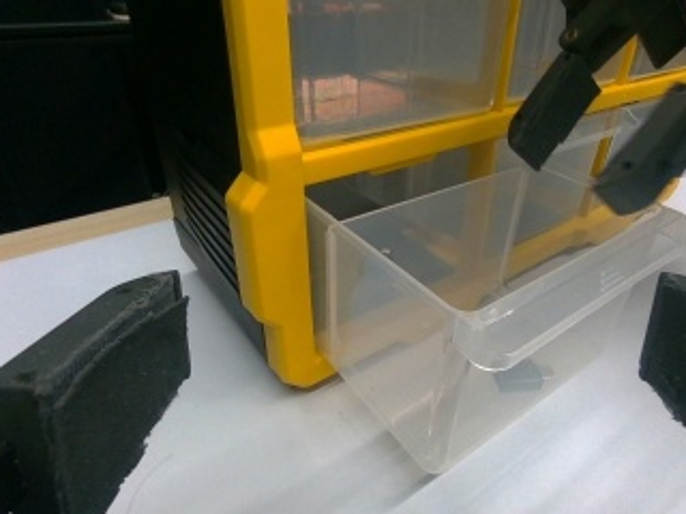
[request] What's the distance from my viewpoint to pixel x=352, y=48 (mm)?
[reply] 176 millimeters.
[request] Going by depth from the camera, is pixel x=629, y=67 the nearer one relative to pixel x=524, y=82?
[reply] No.
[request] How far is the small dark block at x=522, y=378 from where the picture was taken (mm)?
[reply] 183 millimeters from the camera.
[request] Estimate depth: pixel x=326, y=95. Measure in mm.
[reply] Maybe 177 millimeters.
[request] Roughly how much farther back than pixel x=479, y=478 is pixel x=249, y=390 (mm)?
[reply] 44 millimeters, approximately.
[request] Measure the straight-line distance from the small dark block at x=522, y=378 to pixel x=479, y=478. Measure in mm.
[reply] It's about 49 millimeters.
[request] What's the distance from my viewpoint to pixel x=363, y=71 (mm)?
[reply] About 182 millimeters from the camera.
